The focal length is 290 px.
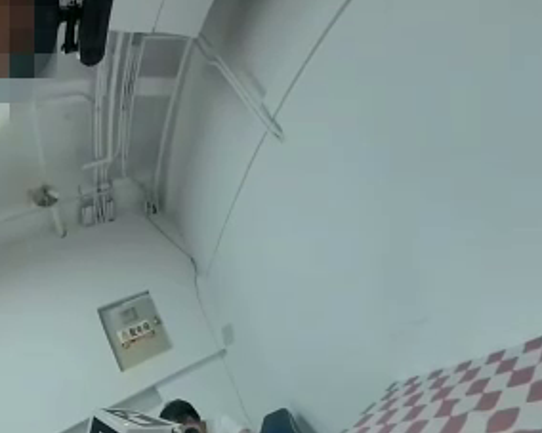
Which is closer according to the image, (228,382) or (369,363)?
(369,363)

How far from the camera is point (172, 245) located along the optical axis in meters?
3.007

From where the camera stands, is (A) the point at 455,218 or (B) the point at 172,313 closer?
(A) the point at 455,218

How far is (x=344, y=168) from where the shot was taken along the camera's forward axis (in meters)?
1.153

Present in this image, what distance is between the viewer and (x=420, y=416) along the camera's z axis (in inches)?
23.45

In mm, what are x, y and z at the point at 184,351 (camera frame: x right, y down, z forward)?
(-808, 1103, 2431)

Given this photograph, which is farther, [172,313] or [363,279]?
[172,313]

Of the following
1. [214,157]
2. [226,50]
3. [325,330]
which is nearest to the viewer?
[325,330]

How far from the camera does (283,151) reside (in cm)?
147.6

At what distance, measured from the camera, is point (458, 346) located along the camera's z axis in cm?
77.0

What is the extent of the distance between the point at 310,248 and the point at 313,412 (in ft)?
3.900

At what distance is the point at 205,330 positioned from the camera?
2.588 metres

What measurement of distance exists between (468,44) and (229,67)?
1.347m

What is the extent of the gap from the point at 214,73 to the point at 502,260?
2.006 m

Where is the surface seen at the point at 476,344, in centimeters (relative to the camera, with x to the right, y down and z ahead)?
(65.6, 40.7, 71.4)

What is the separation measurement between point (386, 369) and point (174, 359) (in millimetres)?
1936

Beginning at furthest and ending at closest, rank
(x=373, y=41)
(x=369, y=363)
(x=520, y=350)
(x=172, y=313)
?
1. (x=172, y=313)
2. (x=369, y=363)
3. (x=373, y=41)
4. (x=520, y=350)

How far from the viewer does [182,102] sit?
2.352 m

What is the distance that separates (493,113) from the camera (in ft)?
2.139

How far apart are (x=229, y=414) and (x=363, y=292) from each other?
1878 millimetres

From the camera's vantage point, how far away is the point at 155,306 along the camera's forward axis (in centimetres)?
261.3

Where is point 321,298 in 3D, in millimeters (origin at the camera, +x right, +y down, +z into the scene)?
(232, 396, 1373)

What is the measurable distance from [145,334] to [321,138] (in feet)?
7.128
